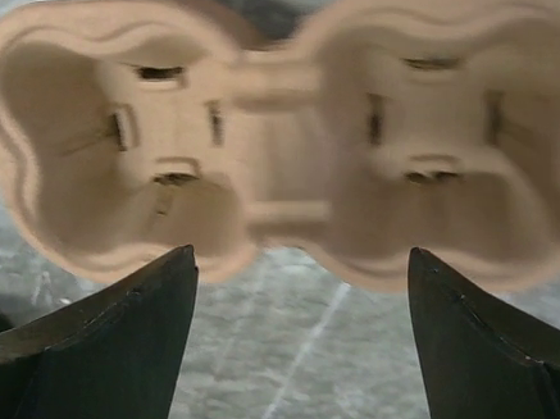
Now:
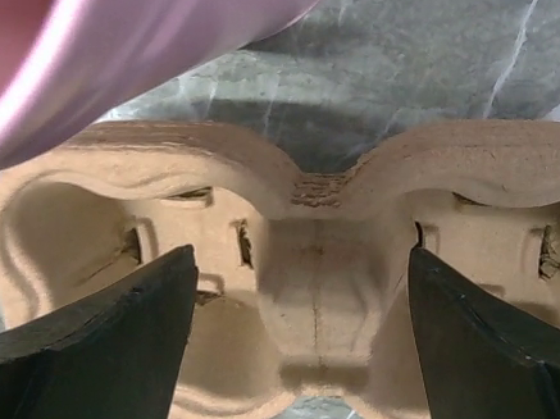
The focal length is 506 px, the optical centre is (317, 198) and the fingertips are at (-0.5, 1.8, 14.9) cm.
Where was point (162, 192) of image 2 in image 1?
[132, 47]
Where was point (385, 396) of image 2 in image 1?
[342, 247]
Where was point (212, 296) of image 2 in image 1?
[189, 178]
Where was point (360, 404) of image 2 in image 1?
[320, 252]
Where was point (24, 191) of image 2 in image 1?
[10, 52]
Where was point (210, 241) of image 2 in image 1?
[186, 124]
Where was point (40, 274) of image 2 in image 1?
[27, 138]
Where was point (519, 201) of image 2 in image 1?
[453, 36]
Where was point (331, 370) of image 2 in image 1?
[293, 226]
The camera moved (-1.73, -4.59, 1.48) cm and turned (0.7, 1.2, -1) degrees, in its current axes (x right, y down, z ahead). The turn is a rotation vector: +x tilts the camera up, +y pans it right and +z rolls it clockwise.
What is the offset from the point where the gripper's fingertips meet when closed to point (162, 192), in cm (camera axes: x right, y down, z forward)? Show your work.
Same point in image 1: (132, 47)
Lens distortion: small
With the camera's turn undone = (132, 47) rotated by (-0.7, -1.2, 1) degrees = (123, 49)
Parallax in y = 49 - 192 = -143 px
Pixels from centre = 49 - 198 = -149 px
Depth = (focal length * move down - pixels from centre * move ahead) / parallax = (506 * (-4.59) - (-149) * 1.48) / (-143) = (-2322.54 - (-220.52)) / (-143) = -2102.02 / (-143) = 14.7 cm
Right of the camera = (x - centre x) * depth / focal length = (162 - 317) * 14.7 / 506 = -4.5 cm
Down from the camera = (y - centre y) * depth / focal length = (192 - 198) * 14.7 / 506 = -0.2 cm
From the fingertips = (right, down, depth) - fingertips = (-4.5, -0.2, 14.7) - (-0.5, 1.8, 14.9) = (-4.0, -2.0, -0.2) cm
If I closed now, would that point be between the fingertips? maybe
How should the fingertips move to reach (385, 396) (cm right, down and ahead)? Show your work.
Same point in image 1: (342, 247)
Lens distortion: small
With the camera's turn undone = (342, 247) rotated by (-0.7, -1.2, 1) degrees = (330, 254)
Parallax in y = 254 - 396 = -142 px
Pixels from centre = 254 - 198 = 56 px
Depth = (focal length * move down - pixels from centre * move ahead) / parallax = (506 * (-4.59) - 56 * 1.48) / (-142) = (-2322.54 - 82.88) / (-142) = -2405.42 / (-142) = 16.9 cm
Right of the camera = (x - centre x) * depth / focal length = (385 - 317) * 16.9 / 506 = 2.3 cm
Down from the camera = (y - centre y) * depth / focal length = (396 - 198) * 16.9 / 506 = 6.6 cm
From the fingertips = (right, down, depth) - fingertips = (2.3, 6.6, 16.9) - (-0.5, 1.8, 14.9) = (2.8, 4.8, 2.0) cm
If I closed now, would that point be between the fingertips? no
